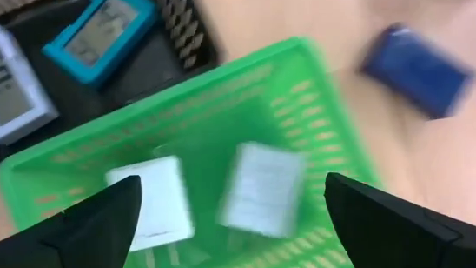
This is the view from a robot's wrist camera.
Input: Assuming grippers parked at each side edge of the image and the closer one picks things up, will the left gripper pick up the blue block located at (406, 63)?
Output: No
Input: If the blue block located at (406, 63) gets towed away from the middle of the image, which side goes first, right or left?
Output: Right
Input: After a horizontal flip (left swapped with right), which half of the image would the blue clock be in, left or right?
Output: Right
Input: Suppose a toy car drives from the blue clock straight to the photo's right side. Does it have to cross the middle of the photo?
Output: Yes
